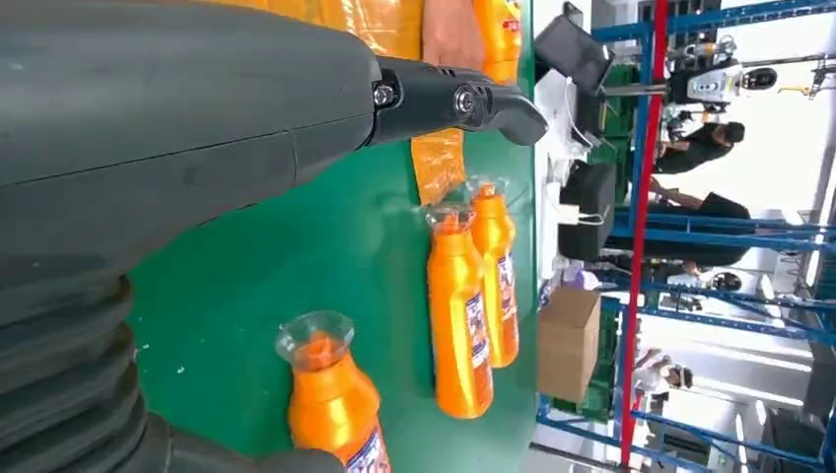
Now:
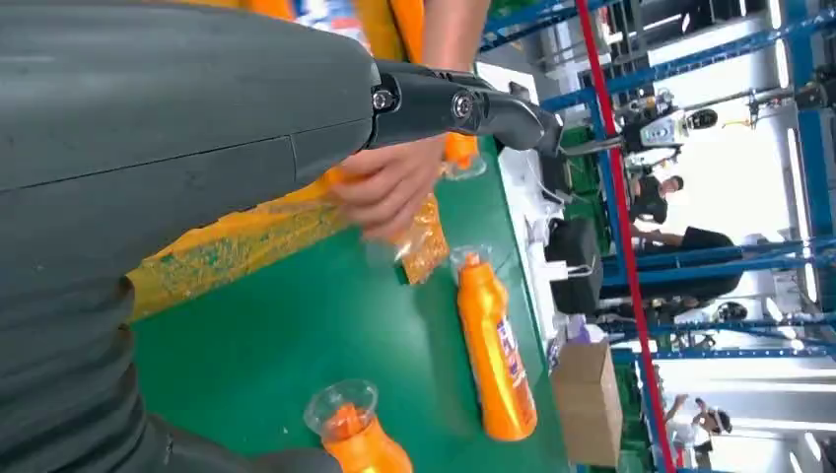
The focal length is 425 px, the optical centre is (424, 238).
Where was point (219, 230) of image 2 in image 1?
hidden
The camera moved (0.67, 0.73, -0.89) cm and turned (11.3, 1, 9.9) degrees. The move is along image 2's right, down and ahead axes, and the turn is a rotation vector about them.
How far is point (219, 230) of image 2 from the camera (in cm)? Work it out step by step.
Same point in image 1: hidden, so can't triangulate
Depth ≈ 33.0 cm
